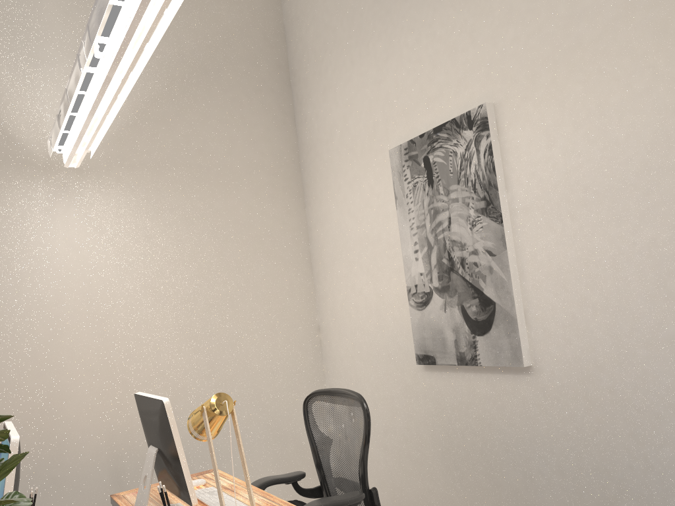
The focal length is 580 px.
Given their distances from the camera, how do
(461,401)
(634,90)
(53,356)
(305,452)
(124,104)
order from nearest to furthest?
1. (634,90)
2. (461,401)
3. (53,356)
4. (124,104)
5. (305,452)

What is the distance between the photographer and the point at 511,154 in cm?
257

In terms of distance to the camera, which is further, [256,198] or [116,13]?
[256,198]

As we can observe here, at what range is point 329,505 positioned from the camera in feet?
7.87

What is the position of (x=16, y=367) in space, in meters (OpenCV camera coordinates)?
(-1.70, 0.56, 3.10)

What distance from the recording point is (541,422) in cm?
252

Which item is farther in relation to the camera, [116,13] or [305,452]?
[305,452]

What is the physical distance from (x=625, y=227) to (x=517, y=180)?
0.54 meters

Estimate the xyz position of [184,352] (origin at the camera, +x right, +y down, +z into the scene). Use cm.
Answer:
(-94, 55, 357)

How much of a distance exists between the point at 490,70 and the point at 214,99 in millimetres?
1985

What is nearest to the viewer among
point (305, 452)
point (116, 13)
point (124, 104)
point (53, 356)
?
point (116, 13)

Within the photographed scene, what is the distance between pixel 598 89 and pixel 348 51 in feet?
5.87

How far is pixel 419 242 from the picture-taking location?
3058 mm

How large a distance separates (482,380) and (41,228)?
250 centimetres

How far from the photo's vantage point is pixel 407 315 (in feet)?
10.7

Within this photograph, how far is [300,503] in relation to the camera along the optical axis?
9.57 ft

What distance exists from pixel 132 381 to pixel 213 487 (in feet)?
3.36

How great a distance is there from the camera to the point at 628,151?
212 cm

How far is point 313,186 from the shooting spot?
4049mm

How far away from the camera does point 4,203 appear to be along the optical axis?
3.18m

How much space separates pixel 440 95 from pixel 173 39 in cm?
192

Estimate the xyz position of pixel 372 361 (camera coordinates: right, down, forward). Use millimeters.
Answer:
(211, 607, 3570)

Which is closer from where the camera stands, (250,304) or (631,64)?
(631,64)
